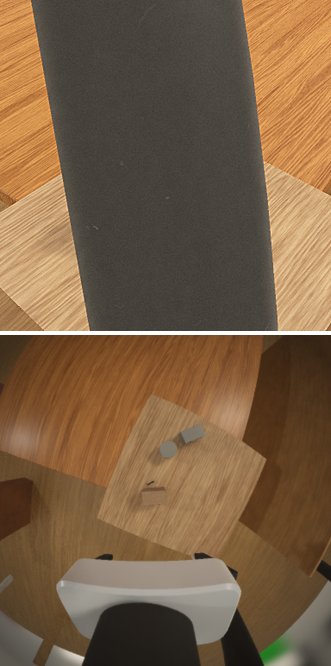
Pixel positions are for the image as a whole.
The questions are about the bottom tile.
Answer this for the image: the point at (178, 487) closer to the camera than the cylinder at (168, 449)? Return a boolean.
false
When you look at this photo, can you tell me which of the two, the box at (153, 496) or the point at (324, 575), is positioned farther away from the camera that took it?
point at (324, 575)
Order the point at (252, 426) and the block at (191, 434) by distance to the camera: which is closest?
block at (191, 434)
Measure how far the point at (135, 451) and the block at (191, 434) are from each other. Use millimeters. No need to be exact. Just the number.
165
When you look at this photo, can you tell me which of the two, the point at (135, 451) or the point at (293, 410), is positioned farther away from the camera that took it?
point at (293, 410)
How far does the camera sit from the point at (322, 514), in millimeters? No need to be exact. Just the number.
323
